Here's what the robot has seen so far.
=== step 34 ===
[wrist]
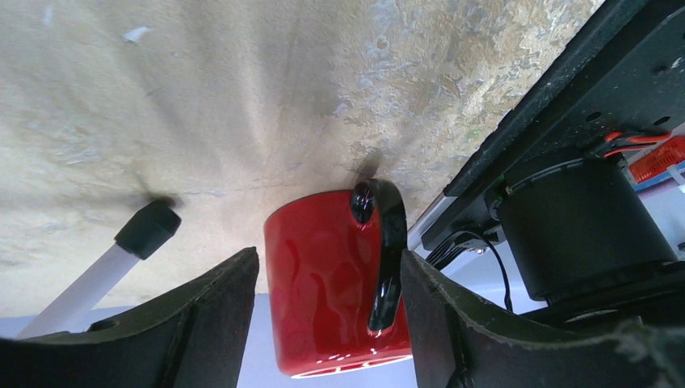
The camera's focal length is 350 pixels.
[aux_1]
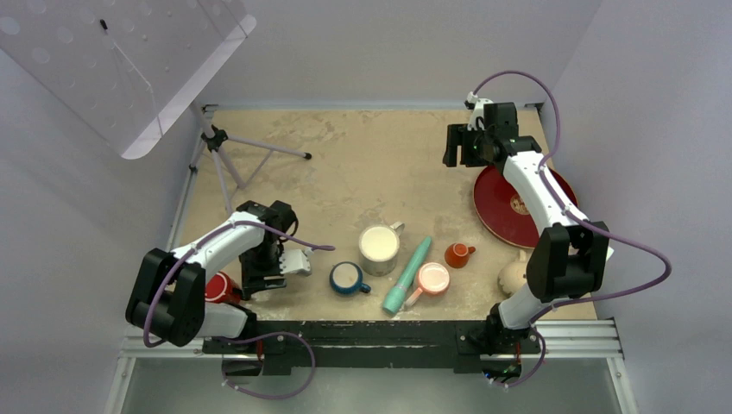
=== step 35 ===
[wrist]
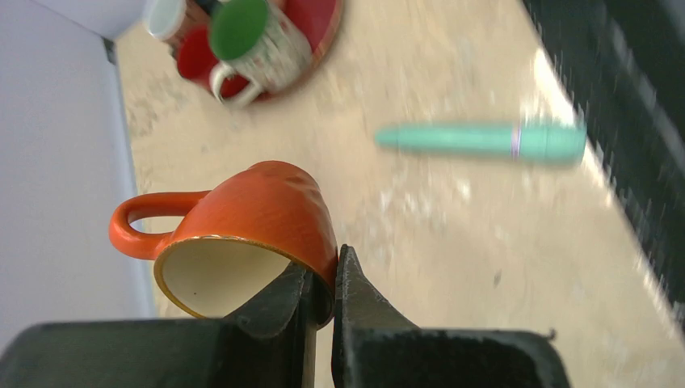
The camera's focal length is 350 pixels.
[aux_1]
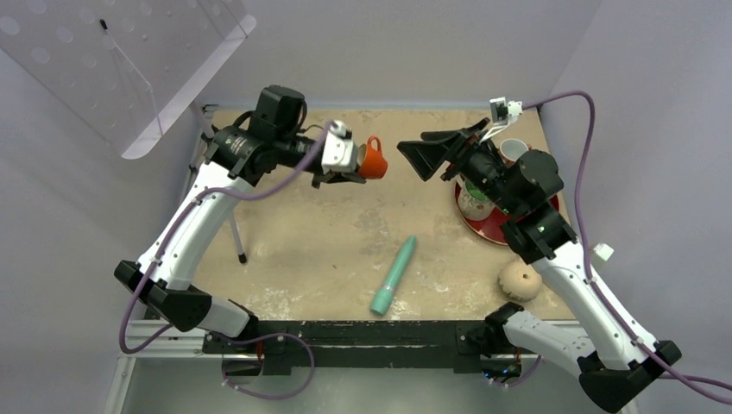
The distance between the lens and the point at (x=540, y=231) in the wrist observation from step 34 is 16.1 centimetres.
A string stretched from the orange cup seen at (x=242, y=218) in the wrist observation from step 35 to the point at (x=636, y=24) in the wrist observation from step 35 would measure 45.6 centimetres.
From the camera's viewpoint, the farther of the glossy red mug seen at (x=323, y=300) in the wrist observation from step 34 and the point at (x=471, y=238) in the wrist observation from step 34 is the point at (x=471, y=238) in the wrist observation from step 34.
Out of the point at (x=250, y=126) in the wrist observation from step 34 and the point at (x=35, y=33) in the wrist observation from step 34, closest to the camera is the point at (x=35, y=33) in the wrist observation from step 34.
